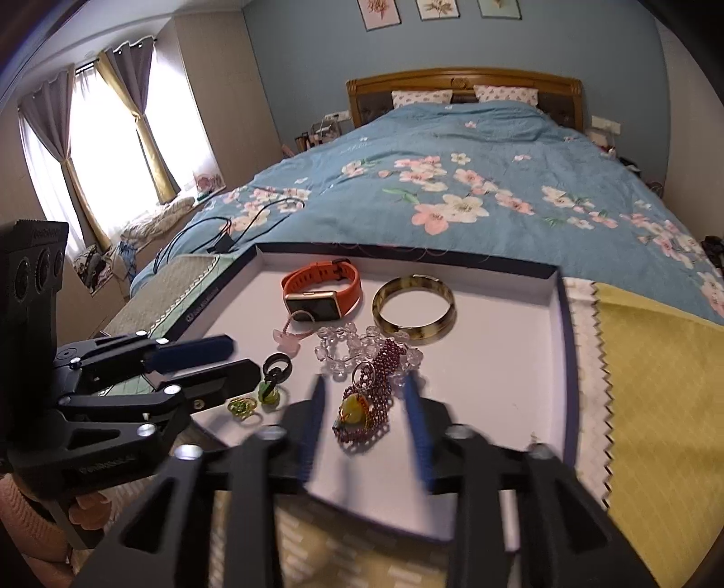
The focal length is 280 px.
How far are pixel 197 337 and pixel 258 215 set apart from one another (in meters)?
0.632

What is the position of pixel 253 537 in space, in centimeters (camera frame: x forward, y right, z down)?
(3.9, -2.2, 4.5)

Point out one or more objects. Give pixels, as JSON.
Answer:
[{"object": "purple bead bracelet", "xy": [383, 370]}]

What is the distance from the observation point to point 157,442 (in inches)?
2.80

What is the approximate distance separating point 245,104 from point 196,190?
0.948 meters

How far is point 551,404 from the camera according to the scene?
0.427 feet

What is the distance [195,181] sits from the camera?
202.9 centimetres

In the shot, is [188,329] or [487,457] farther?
[188,329]

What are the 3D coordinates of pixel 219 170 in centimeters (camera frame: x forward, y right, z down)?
(193.3, -123.6, -122.7)

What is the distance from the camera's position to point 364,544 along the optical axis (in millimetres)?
102

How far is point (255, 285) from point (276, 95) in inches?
111.99

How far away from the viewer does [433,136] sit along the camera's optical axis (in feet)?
3.051

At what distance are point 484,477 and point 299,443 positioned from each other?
2.05 inches

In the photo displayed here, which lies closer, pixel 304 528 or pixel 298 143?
pixel 304 528

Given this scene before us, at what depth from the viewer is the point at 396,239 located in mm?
420

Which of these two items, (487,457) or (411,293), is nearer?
(487,457)

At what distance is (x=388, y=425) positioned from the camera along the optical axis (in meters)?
0.148

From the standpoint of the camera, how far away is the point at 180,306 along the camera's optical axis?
0.954ft
